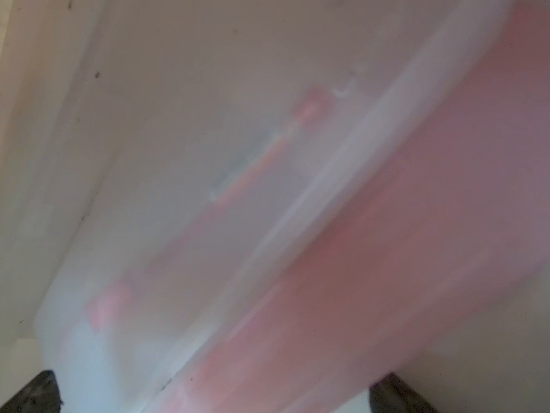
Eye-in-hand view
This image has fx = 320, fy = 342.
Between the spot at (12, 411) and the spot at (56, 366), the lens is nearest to the spot at (12, 411).
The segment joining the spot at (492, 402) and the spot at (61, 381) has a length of 17.2 cm.
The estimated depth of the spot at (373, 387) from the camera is 10.3 cm.
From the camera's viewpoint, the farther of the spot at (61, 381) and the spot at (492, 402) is the spot at (61, 381).
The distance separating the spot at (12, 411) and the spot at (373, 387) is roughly 9.9 cm.
